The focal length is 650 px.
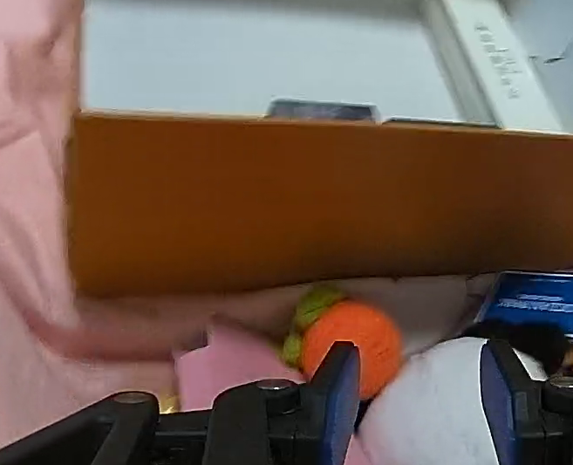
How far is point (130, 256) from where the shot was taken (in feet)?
0.813

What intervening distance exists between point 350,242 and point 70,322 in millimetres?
121

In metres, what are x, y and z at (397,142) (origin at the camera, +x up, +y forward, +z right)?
(0.030, 0.217, 0.037)

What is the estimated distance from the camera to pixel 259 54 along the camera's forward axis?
370mm

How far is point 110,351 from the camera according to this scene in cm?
25.8

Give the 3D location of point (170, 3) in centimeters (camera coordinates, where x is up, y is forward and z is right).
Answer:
(13.5, 37.3, -7.4)

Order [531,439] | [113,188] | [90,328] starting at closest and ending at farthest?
[531,439] < [113,188] < [90,328]

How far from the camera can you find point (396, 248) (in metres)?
0.282

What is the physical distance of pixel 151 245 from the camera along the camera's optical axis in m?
0.245

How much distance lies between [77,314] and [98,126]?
10.1cm

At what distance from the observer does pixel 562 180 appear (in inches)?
10.15

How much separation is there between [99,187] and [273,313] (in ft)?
0.341

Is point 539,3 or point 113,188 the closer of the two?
point 113,188

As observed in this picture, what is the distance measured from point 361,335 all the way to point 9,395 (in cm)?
13.6

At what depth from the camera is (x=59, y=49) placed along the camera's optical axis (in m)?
0.325

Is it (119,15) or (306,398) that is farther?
(119,15)

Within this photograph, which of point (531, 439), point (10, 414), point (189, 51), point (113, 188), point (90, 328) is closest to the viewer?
point (531, 439)

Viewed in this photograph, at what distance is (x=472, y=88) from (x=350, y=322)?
0.631ft

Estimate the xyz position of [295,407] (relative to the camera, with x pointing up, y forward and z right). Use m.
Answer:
(-0.029, 0.105, 0.001)

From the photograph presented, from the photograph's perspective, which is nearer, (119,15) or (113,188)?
(113,188)

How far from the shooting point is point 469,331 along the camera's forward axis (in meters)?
0.295

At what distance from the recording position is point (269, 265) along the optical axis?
10.81 inches

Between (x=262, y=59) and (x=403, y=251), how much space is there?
0.151 metres
